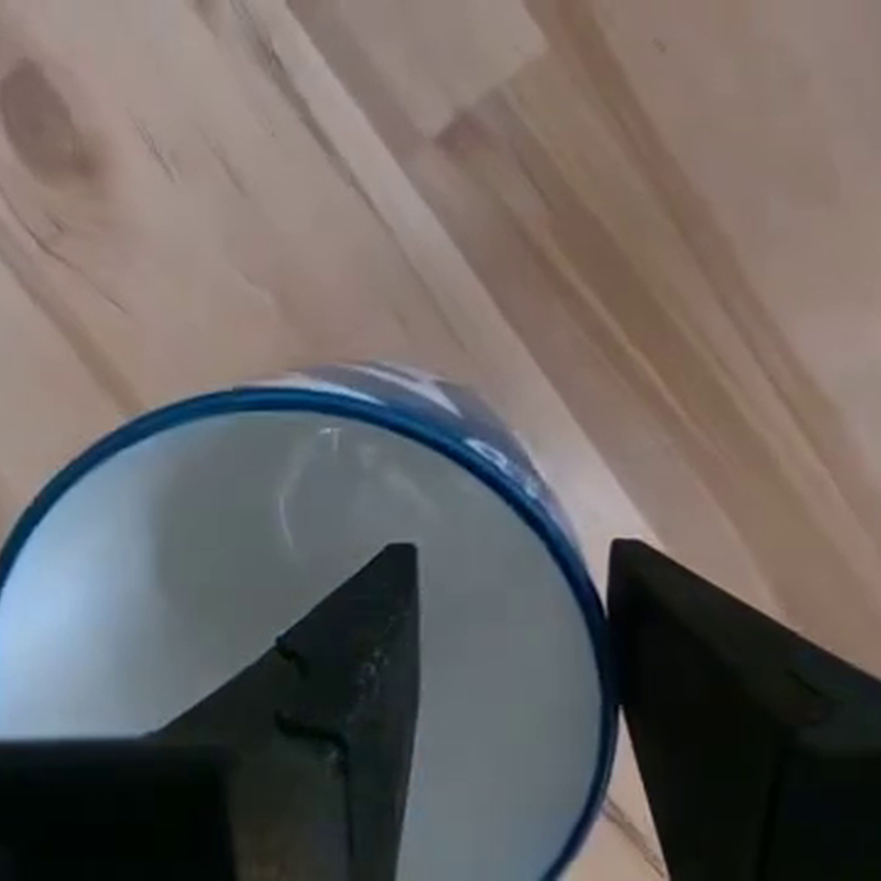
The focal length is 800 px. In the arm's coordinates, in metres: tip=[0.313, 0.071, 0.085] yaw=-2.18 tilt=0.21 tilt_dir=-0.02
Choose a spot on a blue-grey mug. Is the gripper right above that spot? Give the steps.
Blue-grey mug: at (209, 522)
Spot straight below the gripper: (519, 577)
Error right in the image: about -0.041 m
Error up in the image: about 0.008 m
Image right, in the arm's axes = (cos(yaw), sin(yaw)) = (cos(-2.18), sin(-2.18)) = (-0.572, -0.820)
Image up, in the arm's axes = (-sin(yaw), cos(yaw)) = (0.820, -0.572)
Move = error right * image right + error up * image up = -0.041 * (-0.572, -0.820) + 0.008 * (0.820, -0.572) = (0.030, 0.029) m
Target = tip + move = (0.313, 0.071) + (0.030, 0.029) = (0.343, 0.100) m
Length of the move = sqrt(0.030^2 + 0.029^2) = 0.042 m
Lined up (within 0.02 m)? 0.042 >= 0.02, so no
